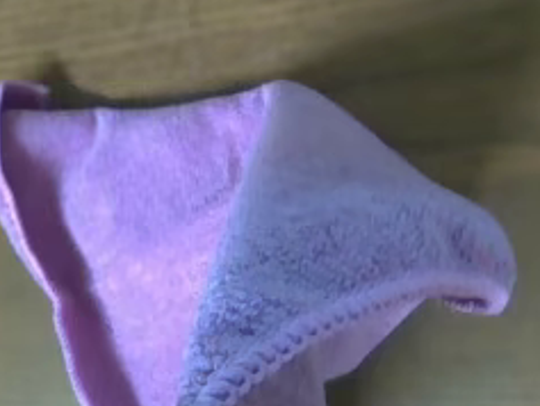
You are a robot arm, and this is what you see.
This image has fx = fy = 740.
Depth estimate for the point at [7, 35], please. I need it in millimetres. It's roughly 357 mm from the lens.
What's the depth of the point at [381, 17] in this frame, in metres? About 0.304 m from the camera.
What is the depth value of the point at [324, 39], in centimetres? About 31.0 cm from the camera.
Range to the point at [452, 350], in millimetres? About 286 mm.
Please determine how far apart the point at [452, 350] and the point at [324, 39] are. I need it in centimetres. Roughly 13.3 cm.
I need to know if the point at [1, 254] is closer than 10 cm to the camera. no
